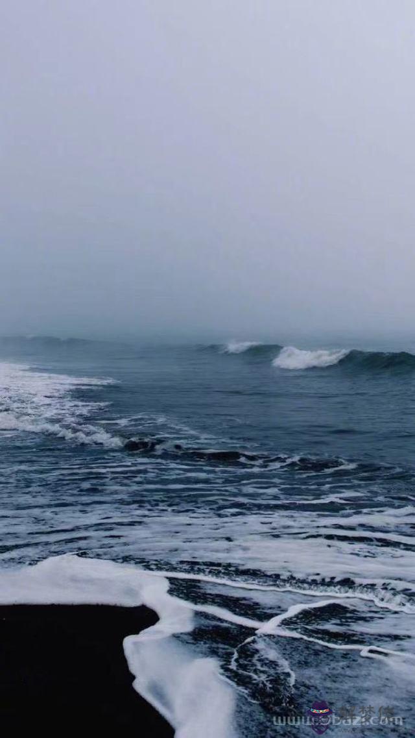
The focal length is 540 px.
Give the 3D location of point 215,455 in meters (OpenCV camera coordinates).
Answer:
(0.13, 1.43, 8.88)

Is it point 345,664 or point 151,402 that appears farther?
point 151,402

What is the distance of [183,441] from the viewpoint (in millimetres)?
9906

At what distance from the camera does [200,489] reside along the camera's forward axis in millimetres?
7047

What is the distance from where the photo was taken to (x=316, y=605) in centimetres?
386

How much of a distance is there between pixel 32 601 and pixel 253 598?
5.18ft

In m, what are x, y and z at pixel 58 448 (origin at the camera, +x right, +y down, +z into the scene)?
(-2.58, 1.37, 9.32)

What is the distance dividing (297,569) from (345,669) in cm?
150

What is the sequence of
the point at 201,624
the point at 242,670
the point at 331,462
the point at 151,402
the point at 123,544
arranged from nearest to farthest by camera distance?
the point at 242,670, the point at 201,624, the point at 123,544, the point at 331,462, the point at 151,402

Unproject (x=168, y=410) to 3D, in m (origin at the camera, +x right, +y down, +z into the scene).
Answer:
(-0.97, 1.05, 13.61)

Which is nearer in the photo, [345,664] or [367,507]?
[345,664]

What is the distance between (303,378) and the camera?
970 inches

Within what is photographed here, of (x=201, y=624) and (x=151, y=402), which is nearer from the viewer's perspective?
(x=201, y=624)

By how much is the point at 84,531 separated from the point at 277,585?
2.12 meters

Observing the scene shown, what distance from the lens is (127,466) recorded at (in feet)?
26.8

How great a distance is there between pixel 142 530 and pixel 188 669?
2441 millimetres

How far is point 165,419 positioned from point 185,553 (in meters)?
7.42

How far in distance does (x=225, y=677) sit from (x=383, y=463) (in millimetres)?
6019

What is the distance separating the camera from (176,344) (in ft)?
184

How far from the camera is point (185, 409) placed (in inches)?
543

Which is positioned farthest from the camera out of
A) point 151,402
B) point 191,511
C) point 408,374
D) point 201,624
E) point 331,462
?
point 408,374

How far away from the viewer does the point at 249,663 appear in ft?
10.2

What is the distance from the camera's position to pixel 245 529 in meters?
5.54
